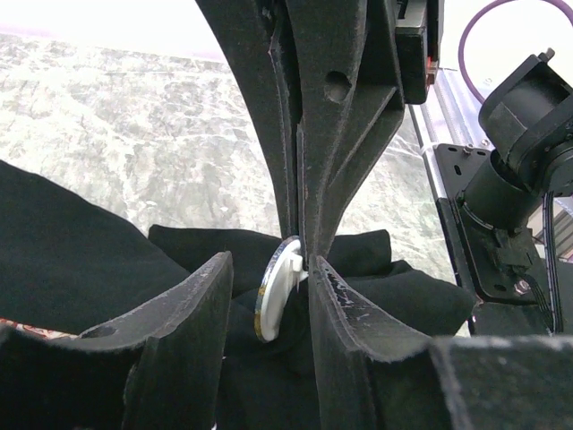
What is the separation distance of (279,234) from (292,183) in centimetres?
20.9

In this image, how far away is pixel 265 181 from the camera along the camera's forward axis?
1.286 ft

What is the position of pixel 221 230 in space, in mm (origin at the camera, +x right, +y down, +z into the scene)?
(-56, 14, 337)

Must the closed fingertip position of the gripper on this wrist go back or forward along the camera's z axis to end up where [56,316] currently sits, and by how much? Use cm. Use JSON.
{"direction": "forward", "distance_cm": 8.8}

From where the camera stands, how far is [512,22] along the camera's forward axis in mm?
525

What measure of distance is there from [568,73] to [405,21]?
0.223 m

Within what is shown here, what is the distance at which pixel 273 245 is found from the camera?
0.327 meters

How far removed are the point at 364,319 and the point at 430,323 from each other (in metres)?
0.188

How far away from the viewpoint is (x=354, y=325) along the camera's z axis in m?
0.079

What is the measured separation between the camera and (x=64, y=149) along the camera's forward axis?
0.386 meters

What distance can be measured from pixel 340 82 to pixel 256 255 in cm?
21.6

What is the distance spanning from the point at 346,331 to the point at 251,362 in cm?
21.2

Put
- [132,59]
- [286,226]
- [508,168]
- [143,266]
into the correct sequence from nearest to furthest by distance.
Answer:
[286,226] < [143,266] < [508,168] < [132,59]

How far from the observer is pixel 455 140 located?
47.2 cm

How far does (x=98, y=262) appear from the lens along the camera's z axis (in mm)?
292

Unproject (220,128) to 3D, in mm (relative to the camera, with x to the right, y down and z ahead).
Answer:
(-74, -97, 435)

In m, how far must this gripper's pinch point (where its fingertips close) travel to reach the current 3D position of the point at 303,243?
0.015

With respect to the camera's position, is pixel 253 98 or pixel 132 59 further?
pixel 132 59

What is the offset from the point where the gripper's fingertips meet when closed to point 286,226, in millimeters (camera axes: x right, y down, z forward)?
(6, -14, 3)

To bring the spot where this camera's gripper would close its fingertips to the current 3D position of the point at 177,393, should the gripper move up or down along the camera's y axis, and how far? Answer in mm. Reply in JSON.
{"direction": "down", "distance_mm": 17}

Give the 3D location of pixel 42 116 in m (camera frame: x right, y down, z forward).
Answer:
(-0.263, -0.107, 0.413)

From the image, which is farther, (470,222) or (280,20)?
(470,222)

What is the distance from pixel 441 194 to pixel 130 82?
386mm

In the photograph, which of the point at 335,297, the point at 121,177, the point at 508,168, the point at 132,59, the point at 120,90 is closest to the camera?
the point at 335,297

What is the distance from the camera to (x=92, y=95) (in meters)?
0.445

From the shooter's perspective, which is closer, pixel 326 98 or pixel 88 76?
pixel 326 98

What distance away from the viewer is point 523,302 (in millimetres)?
329
